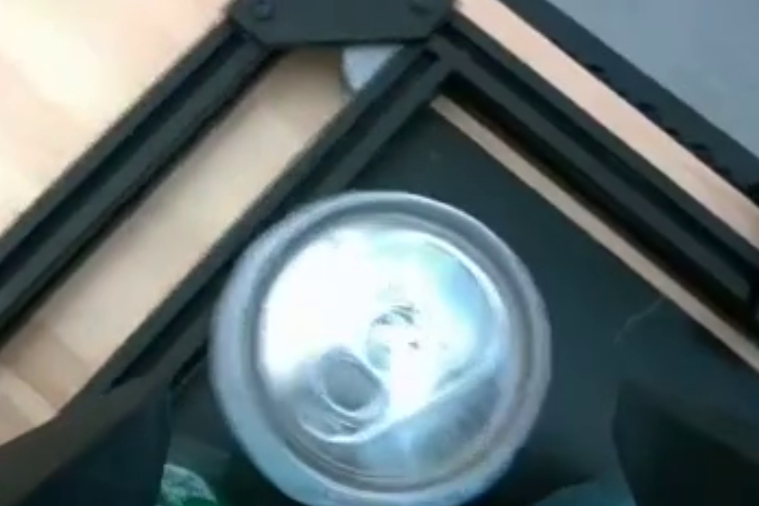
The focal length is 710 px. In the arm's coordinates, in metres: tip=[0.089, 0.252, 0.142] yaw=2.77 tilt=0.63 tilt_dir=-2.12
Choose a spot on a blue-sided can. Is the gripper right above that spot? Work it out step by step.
Blue-sided can: at (382, 352)
Going straight down, the gripper lands at: (368, 420)
Gap right in the picture ~ 0.003 m
Gap up in the picture ~ 0.013 m
Picture right, in the arm's axes = (cos(yaw), sin(yaw)) = (cos(2.77), sin(2.77)) = (-0.932, 0.363)
Picture up, in the arm's axes = (-sin(yaw), cos(yaw)) = (-0.363, -0.932)
Move = gap right * picture right + gap up * picture up = 0.003 * (-0.932, 0.363) + 0.013 * (-0.363, -0.932) = (-0.008, -0.011) m
Target = tip + move = (0.089, 0.252) + (-0.008, -0.011) = (0.081, 0.241) m
Distance to move = sqrt((-0.008)**2 + (-0.011)**2) = 0.014 m
Lined up (within 0.02 m)? 0.014 < 0.02, so yes
